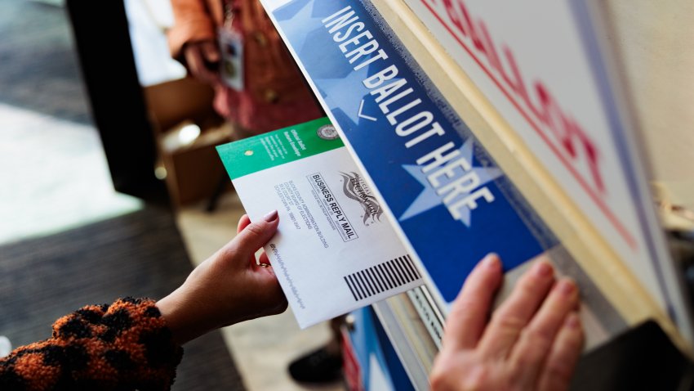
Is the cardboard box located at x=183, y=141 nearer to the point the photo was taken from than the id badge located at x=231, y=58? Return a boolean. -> false
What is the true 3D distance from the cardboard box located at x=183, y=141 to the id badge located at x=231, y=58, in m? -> about 0.47 m
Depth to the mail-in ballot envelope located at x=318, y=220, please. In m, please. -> about 1.31 m
